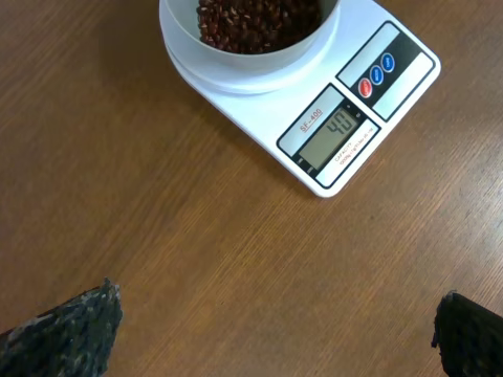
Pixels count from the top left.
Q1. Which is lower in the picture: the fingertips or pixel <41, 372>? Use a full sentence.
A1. In the picture, pixel <41, 372> appears lower than the fingertips.

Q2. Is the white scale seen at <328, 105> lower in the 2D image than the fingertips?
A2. No.

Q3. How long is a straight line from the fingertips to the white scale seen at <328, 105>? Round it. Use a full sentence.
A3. Measured from the fingertips, the white scale seen at <328, 105> is 8 inches away.

